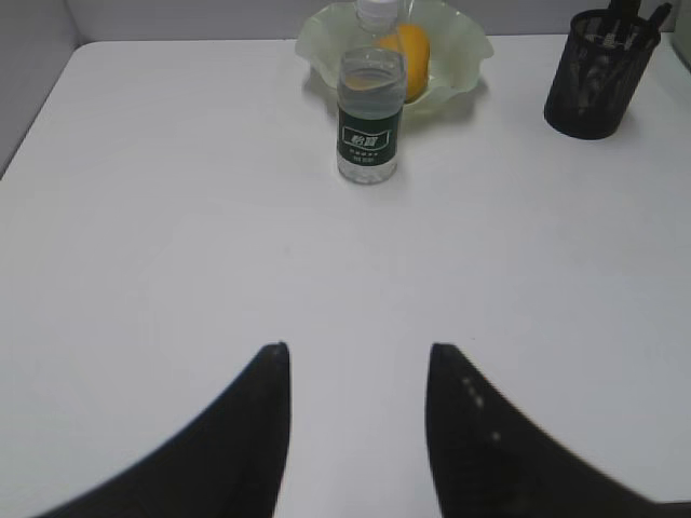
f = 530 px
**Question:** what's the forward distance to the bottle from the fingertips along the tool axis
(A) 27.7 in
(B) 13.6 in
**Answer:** B

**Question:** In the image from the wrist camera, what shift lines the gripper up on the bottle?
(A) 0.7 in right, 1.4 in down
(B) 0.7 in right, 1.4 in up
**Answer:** B

